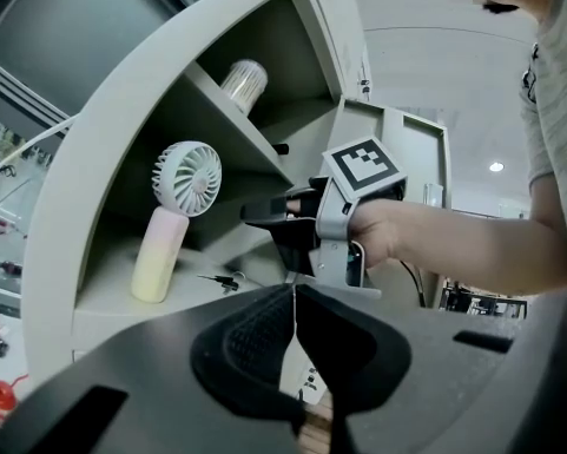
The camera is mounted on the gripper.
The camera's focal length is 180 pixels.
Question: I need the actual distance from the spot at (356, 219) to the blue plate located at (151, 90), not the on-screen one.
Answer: I don't see a blue plate.

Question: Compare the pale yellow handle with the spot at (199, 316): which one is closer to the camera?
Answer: the spot at (199, 316)

